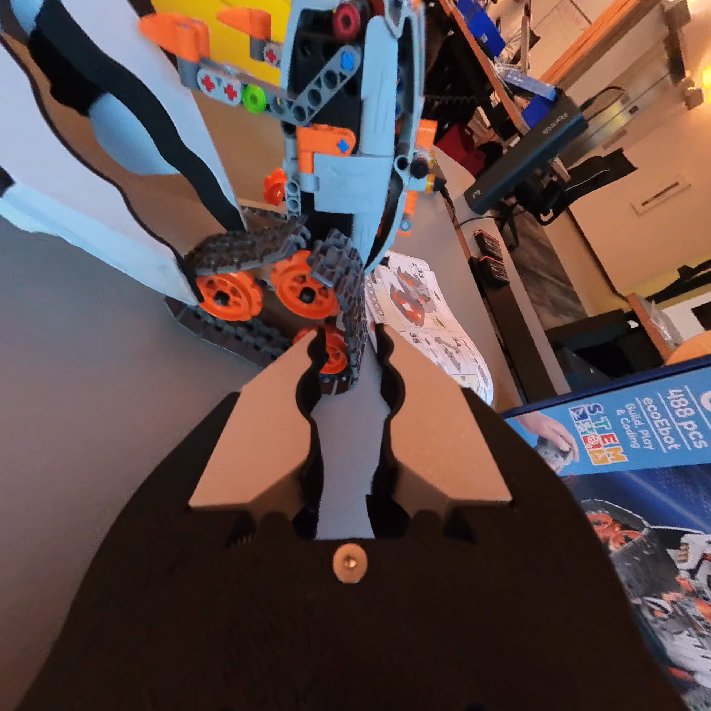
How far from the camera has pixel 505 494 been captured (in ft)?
0.212

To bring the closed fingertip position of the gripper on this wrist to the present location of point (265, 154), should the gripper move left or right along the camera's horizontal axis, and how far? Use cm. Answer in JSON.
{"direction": "left", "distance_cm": 7.9}

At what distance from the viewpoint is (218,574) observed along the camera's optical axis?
1.92 inches

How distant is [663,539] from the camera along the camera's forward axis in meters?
0.213

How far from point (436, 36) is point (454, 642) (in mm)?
3839

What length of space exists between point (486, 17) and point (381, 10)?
279.6cm

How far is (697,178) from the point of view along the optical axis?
4.940 m

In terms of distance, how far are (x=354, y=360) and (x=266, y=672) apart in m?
0.127

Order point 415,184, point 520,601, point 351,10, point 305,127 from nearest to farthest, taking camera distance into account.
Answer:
point 520,601 < point 351,10 < point 305,127 < point 415,184

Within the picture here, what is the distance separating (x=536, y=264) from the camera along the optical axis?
3.343 meters

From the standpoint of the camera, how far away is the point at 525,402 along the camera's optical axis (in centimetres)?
37.8

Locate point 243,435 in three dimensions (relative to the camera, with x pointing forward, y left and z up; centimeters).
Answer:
(7.9, 3.0, -2.1)

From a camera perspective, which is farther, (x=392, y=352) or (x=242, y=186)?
(x=242, y=186)

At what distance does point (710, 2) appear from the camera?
3.871 metres

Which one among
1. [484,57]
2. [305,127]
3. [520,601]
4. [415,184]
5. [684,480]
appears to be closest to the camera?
[520,601]

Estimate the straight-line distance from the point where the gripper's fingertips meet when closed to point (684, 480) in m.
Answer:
0.256

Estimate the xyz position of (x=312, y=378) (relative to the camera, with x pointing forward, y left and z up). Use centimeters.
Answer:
(10.3, 1.5, -0.8)

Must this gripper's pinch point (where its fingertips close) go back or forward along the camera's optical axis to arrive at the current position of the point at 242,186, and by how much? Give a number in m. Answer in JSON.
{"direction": "forward", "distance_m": 0.082}

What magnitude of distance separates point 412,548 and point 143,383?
148 millimetres

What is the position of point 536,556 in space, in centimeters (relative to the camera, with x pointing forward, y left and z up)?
(5.4, -3.3, -3.7)

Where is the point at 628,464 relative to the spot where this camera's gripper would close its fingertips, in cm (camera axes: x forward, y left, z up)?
(7.7, -21.2, -9.8)

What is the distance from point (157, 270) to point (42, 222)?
0.107 feet

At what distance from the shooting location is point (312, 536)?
0.161 m

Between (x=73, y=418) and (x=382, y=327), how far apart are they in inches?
5.37

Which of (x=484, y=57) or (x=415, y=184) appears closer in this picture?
(x=415, y=184)

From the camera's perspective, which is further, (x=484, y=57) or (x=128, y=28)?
(x=484, y=57)

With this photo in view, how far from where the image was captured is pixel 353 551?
52mm
